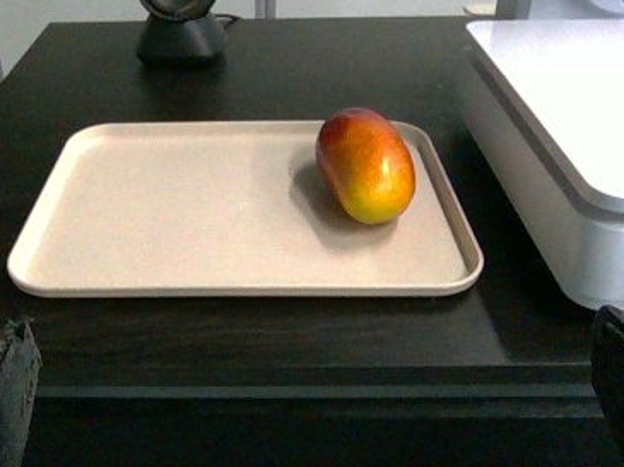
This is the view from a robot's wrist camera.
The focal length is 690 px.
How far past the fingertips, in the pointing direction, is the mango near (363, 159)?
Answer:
12.8 in
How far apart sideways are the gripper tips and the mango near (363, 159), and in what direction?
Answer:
2.7 in to the right
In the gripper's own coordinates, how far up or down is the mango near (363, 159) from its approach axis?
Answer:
6.0 in down
